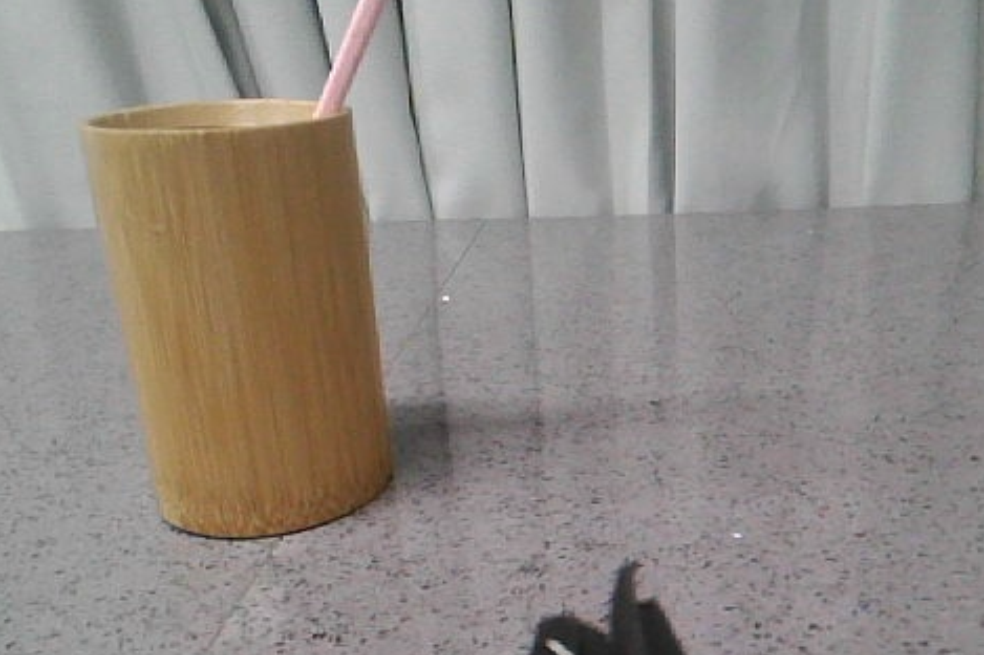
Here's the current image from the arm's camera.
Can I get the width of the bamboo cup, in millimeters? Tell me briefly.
Around 76 mm across.

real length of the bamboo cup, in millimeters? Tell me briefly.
I'd guess 150 mm.

